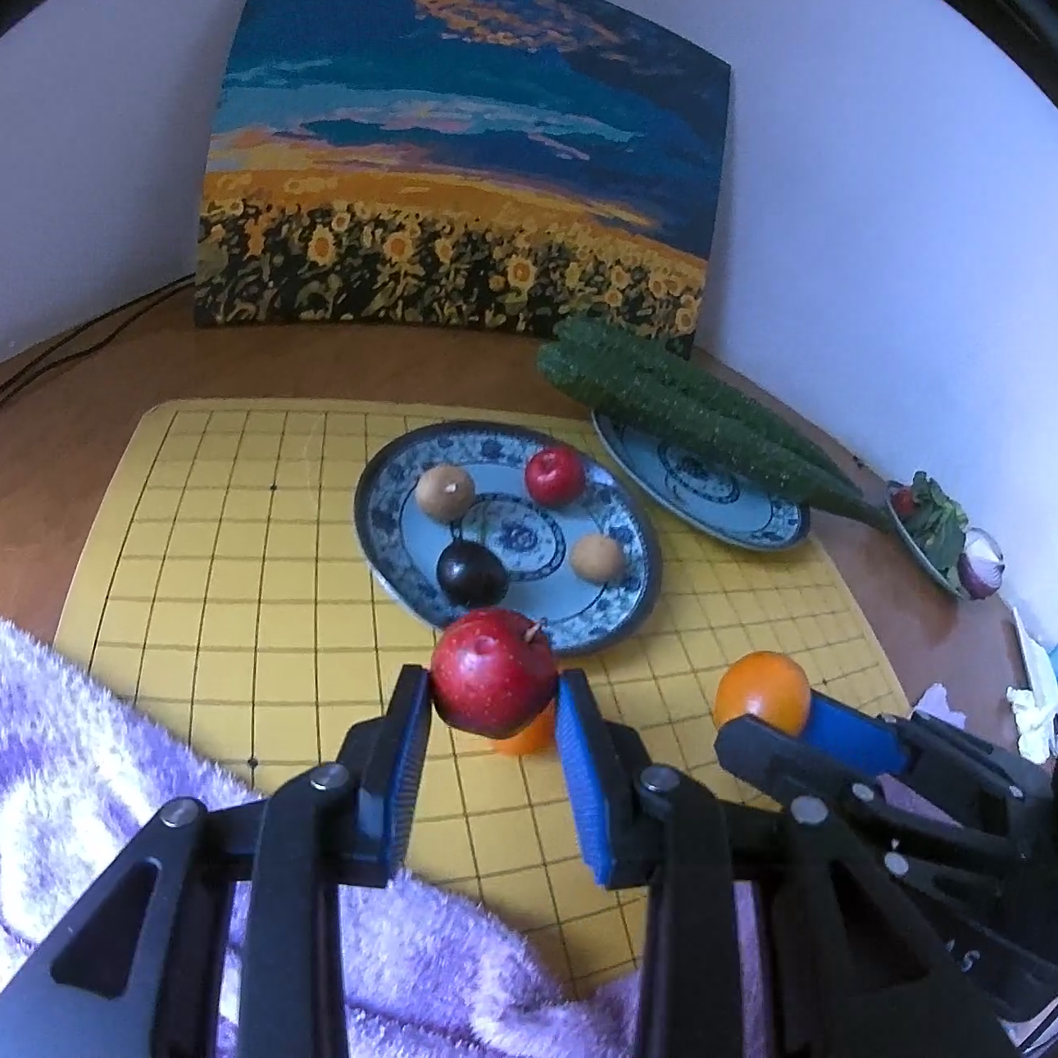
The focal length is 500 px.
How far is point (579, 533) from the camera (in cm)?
25.2
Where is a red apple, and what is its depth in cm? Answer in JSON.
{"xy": [492, 664], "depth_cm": 10.7}
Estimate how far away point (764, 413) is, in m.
0.315
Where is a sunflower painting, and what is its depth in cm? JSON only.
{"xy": [492, 161], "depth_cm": 32.8}
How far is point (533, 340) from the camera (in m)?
0.425
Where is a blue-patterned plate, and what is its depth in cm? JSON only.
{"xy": [401, 542], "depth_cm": 21.8}
